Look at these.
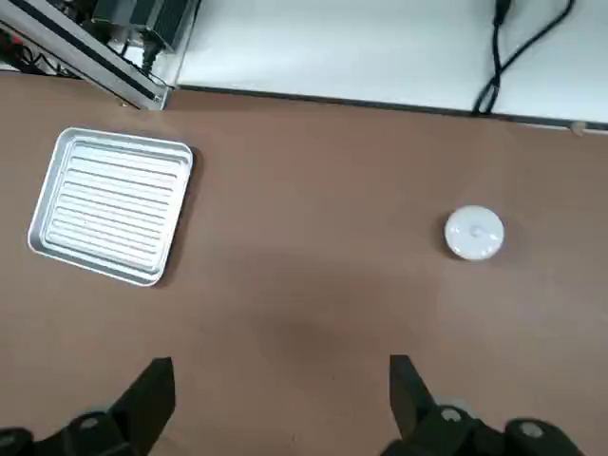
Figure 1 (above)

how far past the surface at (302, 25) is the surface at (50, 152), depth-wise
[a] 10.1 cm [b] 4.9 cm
a
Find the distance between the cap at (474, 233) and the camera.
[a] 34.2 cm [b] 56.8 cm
a
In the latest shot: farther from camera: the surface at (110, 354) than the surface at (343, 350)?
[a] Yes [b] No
a
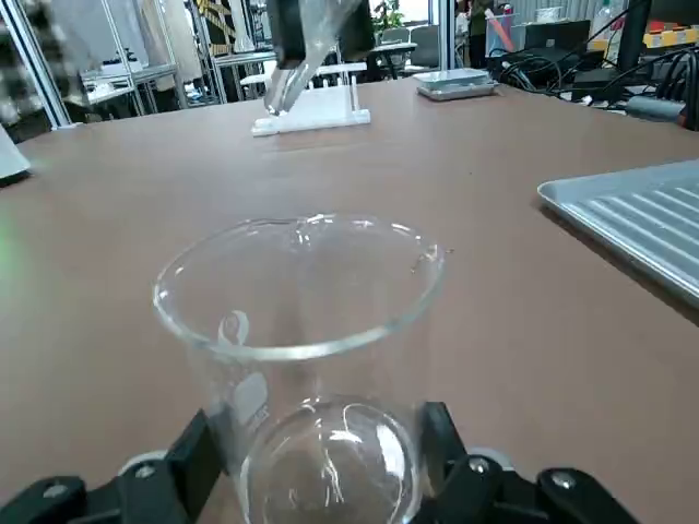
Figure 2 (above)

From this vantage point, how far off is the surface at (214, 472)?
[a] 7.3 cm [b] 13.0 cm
b
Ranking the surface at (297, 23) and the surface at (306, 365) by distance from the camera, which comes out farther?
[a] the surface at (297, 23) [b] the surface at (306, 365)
a
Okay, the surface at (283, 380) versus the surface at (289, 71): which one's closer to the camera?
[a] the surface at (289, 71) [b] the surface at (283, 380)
b
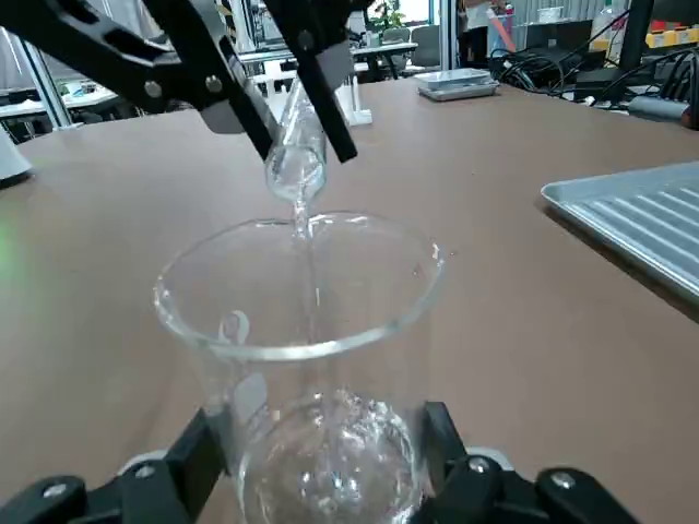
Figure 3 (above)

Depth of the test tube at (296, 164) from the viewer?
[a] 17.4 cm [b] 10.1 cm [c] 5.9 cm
a
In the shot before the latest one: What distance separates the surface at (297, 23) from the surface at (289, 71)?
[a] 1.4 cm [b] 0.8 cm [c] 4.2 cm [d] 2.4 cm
c
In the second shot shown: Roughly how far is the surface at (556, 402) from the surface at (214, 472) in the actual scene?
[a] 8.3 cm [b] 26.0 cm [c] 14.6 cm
c
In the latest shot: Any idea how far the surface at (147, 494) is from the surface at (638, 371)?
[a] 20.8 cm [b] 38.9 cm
a
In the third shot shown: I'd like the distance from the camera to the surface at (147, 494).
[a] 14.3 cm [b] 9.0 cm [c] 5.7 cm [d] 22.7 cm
b
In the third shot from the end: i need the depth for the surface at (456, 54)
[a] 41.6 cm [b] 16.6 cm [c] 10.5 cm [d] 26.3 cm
a
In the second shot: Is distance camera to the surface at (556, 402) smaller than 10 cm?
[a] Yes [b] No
b
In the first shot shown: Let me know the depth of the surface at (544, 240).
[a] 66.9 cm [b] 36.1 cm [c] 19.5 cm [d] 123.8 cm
b
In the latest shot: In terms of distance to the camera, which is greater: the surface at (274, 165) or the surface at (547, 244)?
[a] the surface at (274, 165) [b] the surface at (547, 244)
b
